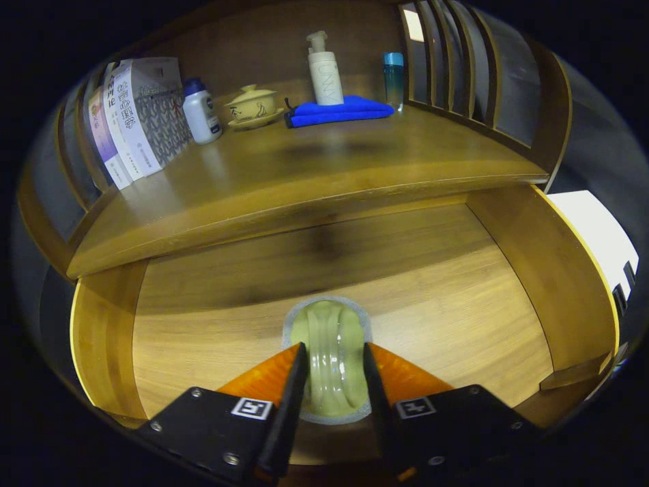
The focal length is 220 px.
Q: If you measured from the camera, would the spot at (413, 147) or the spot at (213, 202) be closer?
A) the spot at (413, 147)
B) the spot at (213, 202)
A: B
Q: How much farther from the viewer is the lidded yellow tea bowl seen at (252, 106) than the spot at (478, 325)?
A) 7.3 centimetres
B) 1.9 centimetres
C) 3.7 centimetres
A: A
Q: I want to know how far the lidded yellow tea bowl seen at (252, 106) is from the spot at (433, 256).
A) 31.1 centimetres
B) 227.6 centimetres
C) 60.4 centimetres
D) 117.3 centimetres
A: A
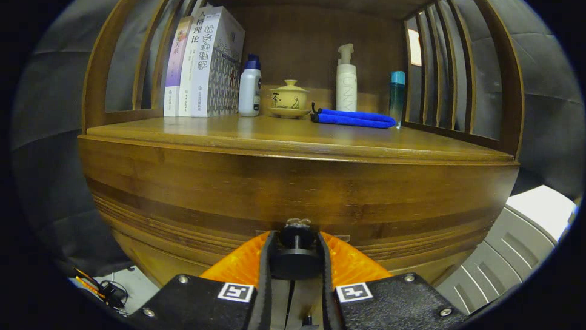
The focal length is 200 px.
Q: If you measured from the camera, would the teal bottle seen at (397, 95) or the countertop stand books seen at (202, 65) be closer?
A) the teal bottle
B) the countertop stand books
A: B
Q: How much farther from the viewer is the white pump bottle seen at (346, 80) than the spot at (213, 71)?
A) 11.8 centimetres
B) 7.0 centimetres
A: B
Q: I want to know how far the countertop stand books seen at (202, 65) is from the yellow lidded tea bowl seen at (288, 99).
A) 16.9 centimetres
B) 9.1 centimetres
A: A
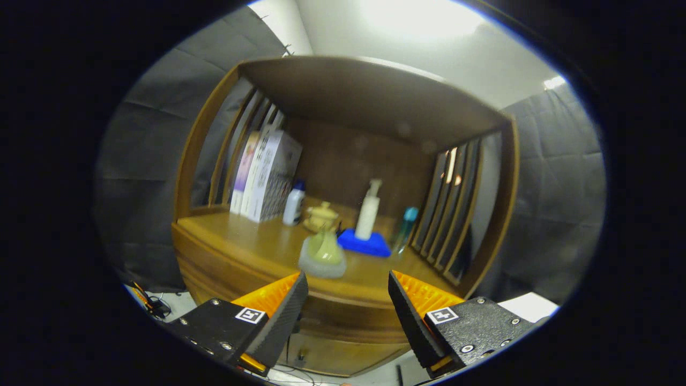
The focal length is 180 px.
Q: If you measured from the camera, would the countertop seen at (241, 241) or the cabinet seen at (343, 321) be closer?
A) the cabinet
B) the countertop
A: A
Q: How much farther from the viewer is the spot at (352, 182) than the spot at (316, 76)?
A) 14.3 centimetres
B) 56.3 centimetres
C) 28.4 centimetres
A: C
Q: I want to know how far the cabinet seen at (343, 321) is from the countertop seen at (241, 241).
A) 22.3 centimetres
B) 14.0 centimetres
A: A
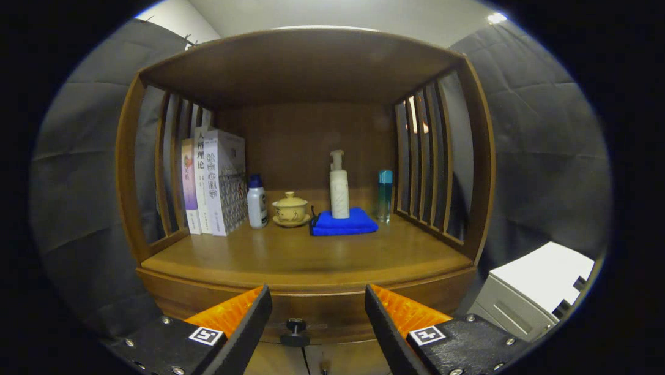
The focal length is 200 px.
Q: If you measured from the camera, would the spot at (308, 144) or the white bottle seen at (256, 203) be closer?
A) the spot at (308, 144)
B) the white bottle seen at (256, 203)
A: B
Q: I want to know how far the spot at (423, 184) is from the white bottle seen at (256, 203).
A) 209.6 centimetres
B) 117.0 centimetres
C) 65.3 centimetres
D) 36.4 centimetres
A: D
